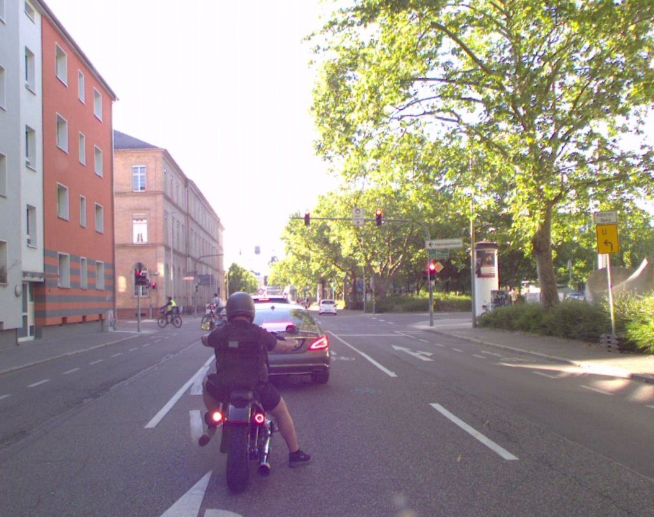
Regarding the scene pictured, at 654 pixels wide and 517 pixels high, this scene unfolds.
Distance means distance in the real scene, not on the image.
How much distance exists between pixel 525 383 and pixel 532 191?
34.4 ft

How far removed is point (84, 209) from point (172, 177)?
27.4 meters

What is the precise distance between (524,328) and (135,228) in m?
34.7

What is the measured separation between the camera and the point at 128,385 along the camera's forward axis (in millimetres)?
10645

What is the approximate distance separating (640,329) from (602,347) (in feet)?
6.07

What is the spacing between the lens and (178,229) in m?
56.1

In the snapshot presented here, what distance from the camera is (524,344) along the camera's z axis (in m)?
18.4

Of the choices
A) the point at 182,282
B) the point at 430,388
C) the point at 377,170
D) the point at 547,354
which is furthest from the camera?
the point at 182,282

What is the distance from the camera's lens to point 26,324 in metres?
20.9

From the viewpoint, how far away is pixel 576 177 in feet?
72.1

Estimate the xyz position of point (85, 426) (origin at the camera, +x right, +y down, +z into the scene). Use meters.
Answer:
(-3.01, 2.05, 7.05)

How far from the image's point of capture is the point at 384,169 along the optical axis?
24942mm

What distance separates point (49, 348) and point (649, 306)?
1725cm

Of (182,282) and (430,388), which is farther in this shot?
(182,282)

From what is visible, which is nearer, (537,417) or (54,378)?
(537,417)

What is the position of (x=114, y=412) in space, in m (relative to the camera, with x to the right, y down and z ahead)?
(-3.04, 2.15, 8.12)

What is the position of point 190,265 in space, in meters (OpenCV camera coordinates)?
(-14.22, 0.79, 59.91)

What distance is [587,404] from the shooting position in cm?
869

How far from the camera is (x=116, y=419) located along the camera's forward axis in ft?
24.6

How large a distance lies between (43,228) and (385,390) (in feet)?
54.6

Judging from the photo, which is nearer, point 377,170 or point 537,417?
point 537,417

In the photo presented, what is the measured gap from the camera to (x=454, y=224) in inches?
2020

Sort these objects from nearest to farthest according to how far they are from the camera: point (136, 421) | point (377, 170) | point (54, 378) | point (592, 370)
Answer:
1. point (136, 421)
2. point (54, 378)
3. point (592, 370)
4. point (377, 170)
